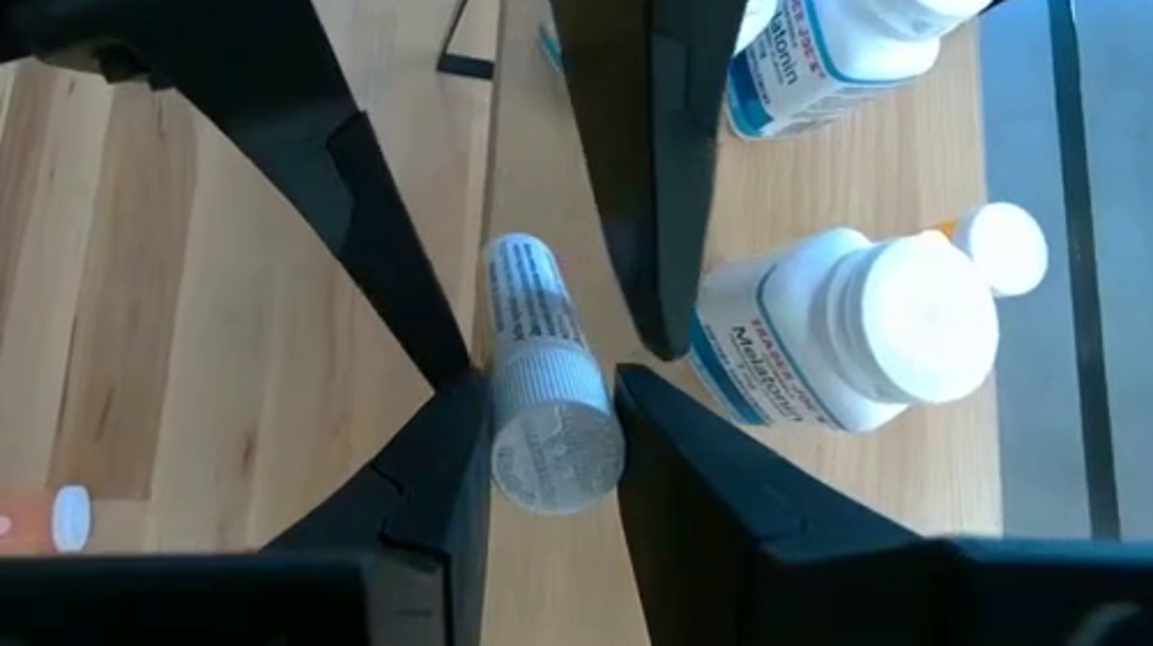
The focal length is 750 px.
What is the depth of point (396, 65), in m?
0.396
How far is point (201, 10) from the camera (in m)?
0.079
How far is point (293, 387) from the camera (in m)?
0.358
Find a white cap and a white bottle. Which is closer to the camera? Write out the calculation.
White cap: at (999, 237), depth ≈ 20.8 cm
White bottle: at (845, 325), depth ≈ 17.8 cm
Compare the depths: 17.8 < 20.8
Answer: white bottle
